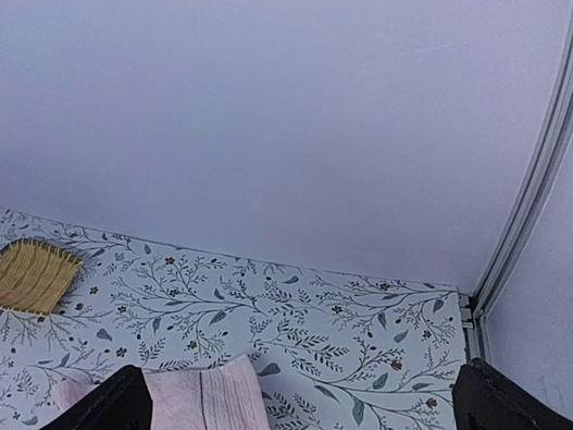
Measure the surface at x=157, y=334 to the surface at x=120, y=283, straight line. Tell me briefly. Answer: Roughly 0.13 metres in a straight line.
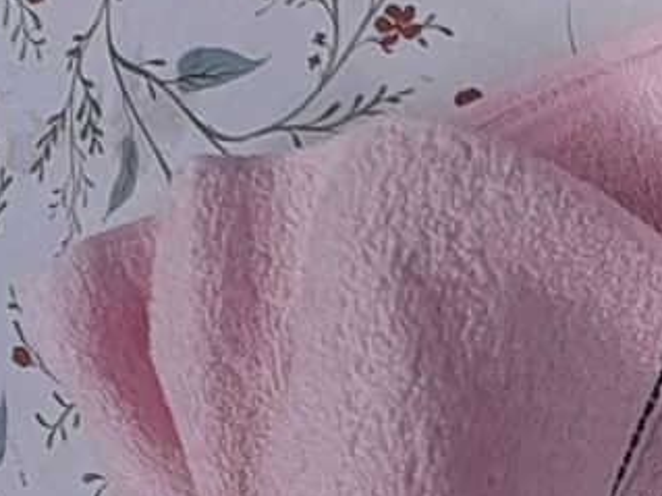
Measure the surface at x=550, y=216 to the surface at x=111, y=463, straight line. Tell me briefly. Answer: Roughly 0.13 metres in a straight line.
